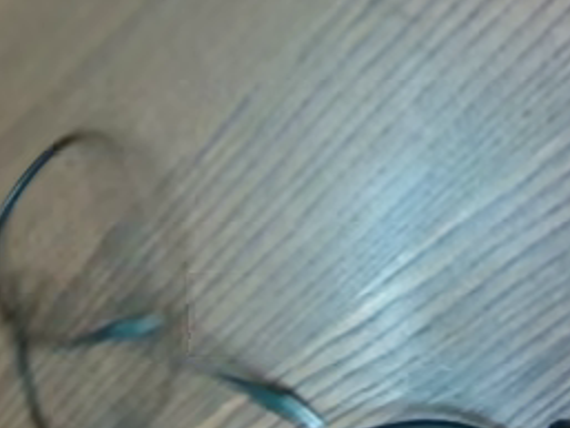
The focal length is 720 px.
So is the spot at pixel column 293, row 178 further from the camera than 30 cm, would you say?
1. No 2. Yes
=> 2
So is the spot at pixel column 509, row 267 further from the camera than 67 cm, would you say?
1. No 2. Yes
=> 1
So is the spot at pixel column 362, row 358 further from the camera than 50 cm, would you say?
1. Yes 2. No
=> 2
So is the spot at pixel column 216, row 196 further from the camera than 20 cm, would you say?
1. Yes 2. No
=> 1
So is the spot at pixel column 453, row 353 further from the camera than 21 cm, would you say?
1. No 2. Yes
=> 2
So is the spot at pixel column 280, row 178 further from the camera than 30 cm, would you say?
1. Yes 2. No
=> 1
